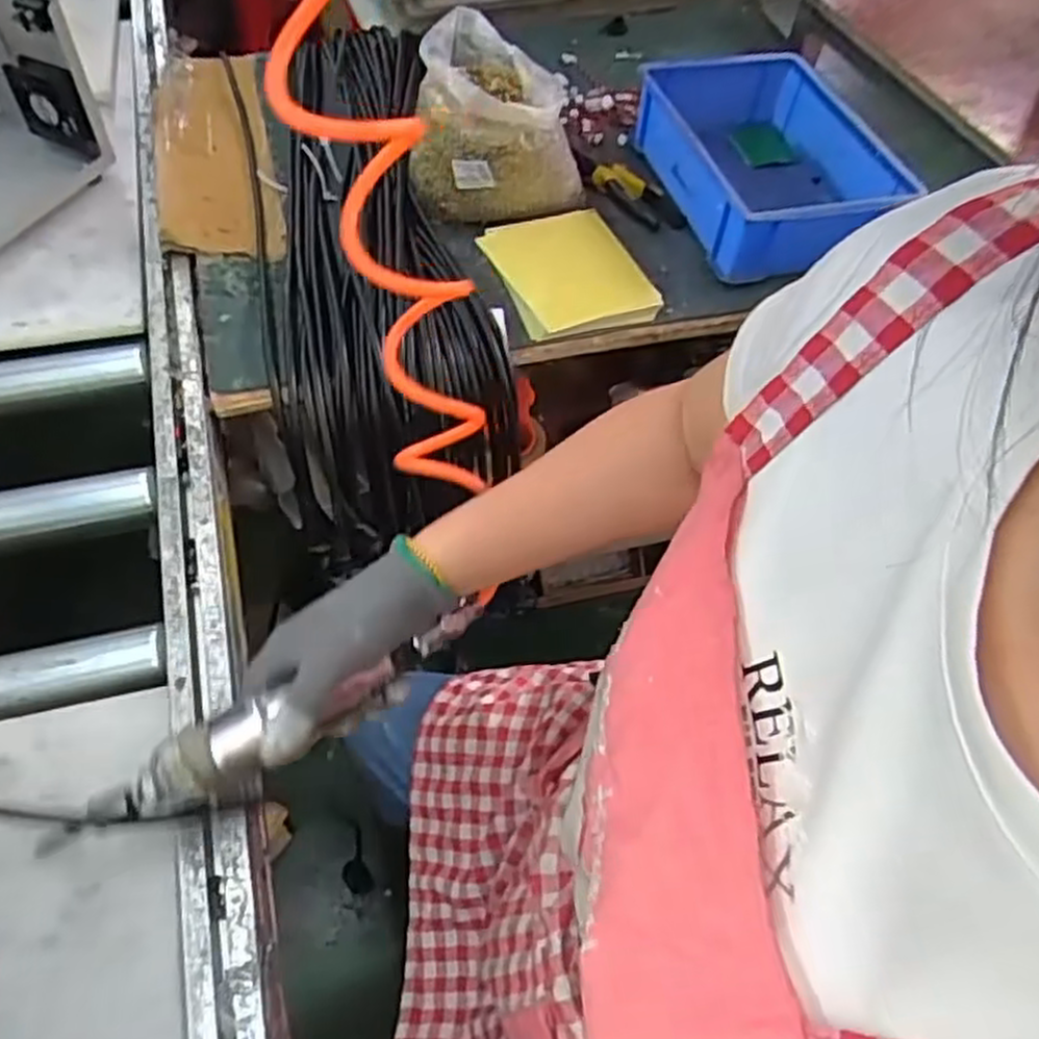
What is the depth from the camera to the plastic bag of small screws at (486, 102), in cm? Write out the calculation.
Opposite edges: (476, 9), (476, 224)
Actual size parallel to the image plane ≈ 22.4 cm
Apparent size = 224 − 9 = 215 px
Focal length ≈ 820 px
Depth = focal length × actual size / apparent size = 820 × 22.4 / 215 = 85.4 cm
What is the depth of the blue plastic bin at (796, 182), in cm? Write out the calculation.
Opposite edges: (666, 63), (804, 272)
Actual size parallel to the image plane ≈ 27.7 cm
Apparent size = √((804 − 666)² + (272 − 63)²) = 250 px
Depth = focal length × actual size / apparent size = 820 × 27.7 / 250 = 90.9 cm
